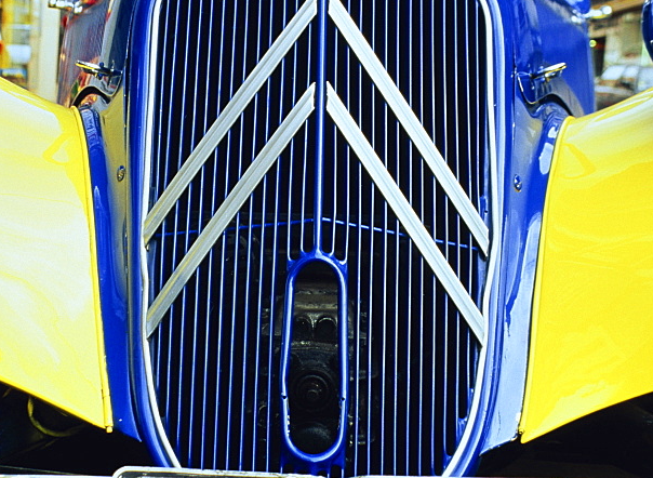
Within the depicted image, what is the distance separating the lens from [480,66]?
1894 millimetres

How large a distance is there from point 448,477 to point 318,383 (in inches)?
11.7

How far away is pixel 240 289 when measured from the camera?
171 centimetres

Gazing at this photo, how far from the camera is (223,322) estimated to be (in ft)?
5.55

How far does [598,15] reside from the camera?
10.7 ft

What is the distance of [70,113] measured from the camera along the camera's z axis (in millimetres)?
2114

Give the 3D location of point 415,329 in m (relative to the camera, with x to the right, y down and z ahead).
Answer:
(0.16, 0.16, 1.72)

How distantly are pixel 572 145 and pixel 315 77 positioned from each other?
0.58 m

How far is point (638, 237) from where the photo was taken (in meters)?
1.73

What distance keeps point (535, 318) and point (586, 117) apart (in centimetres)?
63

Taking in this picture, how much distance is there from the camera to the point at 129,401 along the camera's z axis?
5.35 ft

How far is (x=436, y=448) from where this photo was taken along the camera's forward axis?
166cm

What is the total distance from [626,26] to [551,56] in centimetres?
2333

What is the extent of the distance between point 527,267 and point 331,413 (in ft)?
1.49

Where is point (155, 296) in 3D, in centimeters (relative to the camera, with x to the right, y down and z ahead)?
(-31, 10, 173)

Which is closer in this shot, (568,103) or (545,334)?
(545,334)

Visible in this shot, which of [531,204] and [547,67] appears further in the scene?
[547,67]

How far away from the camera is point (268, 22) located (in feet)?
6.01

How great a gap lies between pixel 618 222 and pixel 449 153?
0.33 metres

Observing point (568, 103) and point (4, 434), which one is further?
point (568, 103)

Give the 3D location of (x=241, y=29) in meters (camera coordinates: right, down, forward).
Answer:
(-0.16, -0.40, 1.84)
